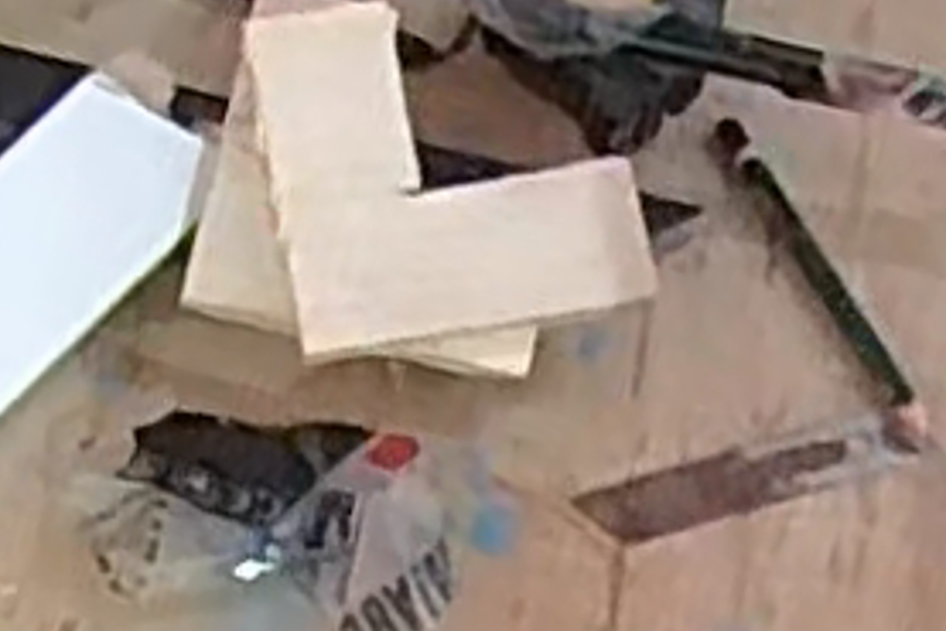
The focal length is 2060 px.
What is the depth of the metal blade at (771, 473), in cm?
53.7
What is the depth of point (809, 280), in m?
0.549
